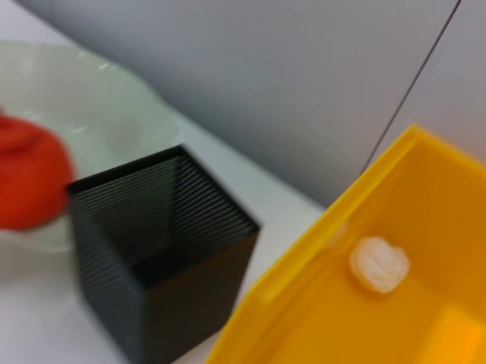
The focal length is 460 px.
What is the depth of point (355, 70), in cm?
35.8
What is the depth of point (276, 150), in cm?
44.4
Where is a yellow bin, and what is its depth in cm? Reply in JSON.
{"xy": [319, 304], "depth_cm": 32.8}
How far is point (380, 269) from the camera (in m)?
0.341
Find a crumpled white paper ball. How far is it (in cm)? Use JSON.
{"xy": [379, 262], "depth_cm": 34.4}
